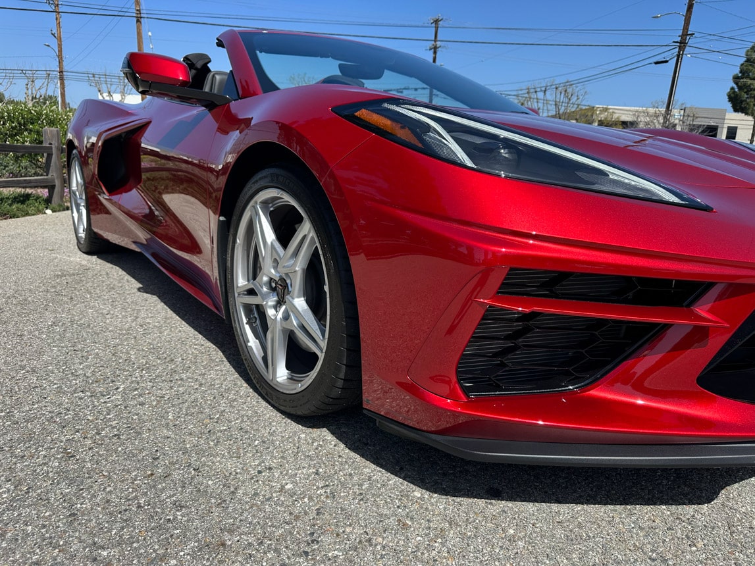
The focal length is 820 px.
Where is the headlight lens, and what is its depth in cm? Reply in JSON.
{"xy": [502, 151], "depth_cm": 162.6}
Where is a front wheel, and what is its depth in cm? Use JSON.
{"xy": [292, 295], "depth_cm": 198.8}
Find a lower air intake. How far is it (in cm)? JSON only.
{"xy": [544, 351], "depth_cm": 160.7}
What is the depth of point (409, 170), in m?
1.60
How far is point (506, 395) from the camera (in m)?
1.60
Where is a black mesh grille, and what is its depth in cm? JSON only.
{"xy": [601, 288], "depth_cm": 153.7}
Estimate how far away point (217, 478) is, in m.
1.78
